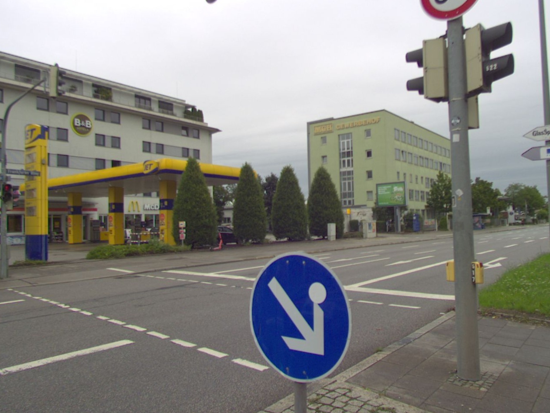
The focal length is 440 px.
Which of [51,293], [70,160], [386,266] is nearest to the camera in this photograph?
[51,293]

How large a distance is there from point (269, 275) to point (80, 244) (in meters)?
31.7

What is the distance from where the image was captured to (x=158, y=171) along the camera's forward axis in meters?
27.5

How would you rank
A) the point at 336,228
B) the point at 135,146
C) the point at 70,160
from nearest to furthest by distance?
1. the point at 336,228
2. the point at 70,160
3. the point at 135,146

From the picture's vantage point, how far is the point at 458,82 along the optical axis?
13.2 ft

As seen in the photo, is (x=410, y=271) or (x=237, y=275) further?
(x=237, y=275)

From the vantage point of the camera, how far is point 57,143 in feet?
150

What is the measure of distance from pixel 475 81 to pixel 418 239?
41.9 m

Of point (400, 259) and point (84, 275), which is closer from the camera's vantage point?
point (84, 275)

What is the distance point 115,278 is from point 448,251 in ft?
54.4

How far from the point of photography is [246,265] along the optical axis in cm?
1891

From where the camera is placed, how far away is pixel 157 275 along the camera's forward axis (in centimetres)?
1558

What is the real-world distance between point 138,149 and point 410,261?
4320cm

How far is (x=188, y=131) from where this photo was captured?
59729 mm

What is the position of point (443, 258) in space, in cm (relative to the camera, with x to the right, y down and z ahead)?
(706, 212, 1810)

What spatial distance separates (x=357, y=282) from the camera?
446 inches

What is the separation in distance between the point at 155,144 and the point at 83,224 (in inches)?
690

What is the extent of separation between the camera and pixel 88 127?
48.4 metres

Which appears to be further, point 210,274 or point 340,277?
point 210,274

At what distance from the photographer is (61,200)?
150ft

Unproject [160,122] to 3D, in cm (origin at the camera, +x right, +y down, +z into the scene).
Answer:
(-1455, -1041, 5603)

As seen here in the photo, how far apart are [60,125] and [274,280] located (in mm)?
41690

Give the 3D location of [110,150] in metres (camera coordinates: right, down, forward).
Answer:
(-18.89, -6.21, 50.40)
